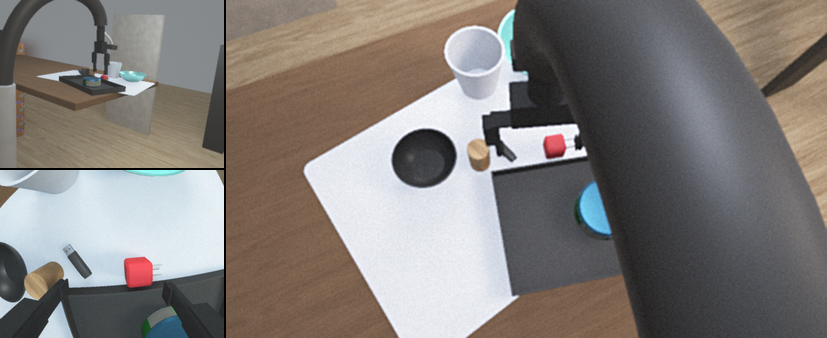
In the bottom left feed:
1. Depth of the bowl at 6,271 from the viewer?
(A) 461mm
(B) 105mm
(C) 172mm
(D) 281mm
(C)
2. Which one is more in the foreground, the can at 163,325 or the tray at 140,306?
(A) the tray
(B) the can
(B)
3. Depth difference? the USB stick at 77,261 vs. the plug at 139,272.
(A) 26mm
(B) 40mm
(A)
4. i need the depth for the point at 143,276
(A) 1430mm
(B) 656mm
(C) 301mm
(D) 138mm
(D)
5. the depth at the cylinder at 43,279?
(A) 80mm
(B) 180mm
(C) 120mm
(C)
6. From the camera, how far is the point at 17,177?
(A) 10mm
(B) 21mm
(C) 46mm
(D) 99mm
(D)
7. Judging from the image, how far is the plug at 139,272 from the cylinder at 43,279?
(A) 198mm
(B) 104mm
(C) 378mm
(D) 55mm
(B)
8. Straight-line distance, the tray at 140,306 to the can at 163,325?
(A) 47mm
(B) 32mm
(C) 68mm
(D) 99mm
(A)
